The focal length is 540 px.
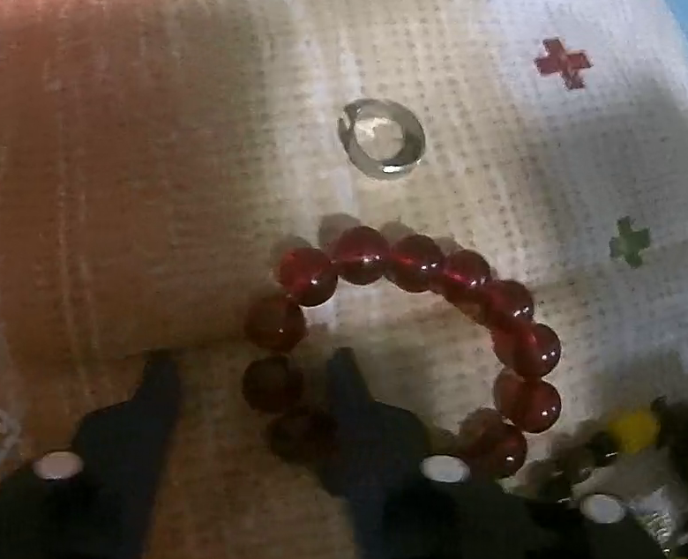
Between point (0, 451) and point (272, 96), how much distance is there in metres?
0.107

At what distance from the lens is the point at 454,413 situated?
0.123 metres

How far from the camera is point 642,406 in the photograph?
13.3 centimetres

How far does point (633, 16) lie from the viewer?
167mm

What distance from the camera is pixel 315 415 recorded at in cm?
11.4

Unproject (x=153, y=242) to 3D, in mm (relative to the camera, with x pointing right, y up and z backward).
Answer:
(-42, 8, -116)

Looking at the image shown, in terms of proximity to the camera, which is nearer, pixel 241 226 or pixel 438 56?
pixel 241 226

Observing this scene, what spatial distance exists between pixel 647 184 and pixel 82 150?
0.528 ft

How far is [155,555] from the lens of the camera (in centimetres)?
10.2

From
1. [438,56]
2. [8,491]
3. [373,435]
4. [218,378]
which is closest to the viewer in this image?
[8,491]

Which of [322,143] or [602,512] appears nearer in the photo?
[602,512]

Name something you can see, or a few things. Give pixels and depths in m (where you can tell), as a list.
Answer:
- red bead bracelet (462, 276)
- striped cloth (83, 6): 0.125 m
- small clear ring (381, 140)

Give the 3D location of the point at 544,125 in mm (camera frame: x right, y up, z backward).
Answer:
(59, 43, -145)

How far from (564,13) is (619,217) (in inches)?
2.83

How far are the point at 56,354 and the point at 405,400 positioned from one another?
0.079 metres

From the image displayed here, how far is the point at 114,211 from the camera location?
0.380 feet

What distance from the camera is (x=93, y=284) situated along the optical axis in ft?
0.364

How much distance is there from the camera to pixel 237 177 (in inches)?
4.87
